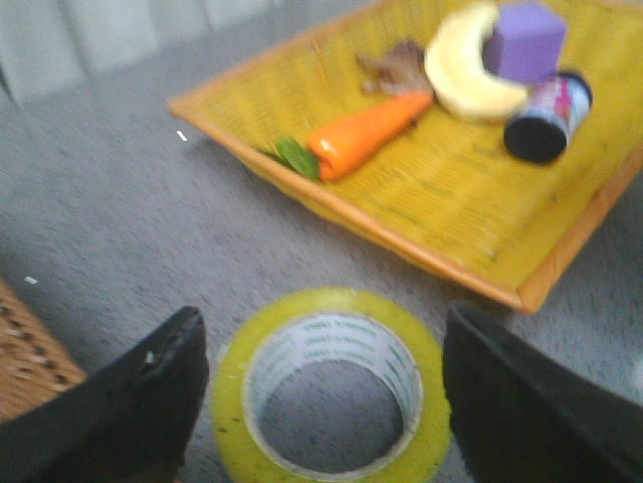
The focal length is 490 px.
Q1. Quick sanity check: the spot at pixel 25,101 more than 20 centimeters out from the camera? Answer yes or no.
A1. yes

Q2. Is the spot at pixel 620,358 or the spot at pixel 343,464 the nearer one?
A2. the spot at pixel 343,464

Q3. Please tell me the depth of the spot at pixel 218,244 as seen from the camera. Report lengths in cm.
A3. 36.0 centimeters

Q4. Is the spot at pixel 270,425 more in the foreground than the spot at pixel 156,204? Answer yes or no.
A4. yes

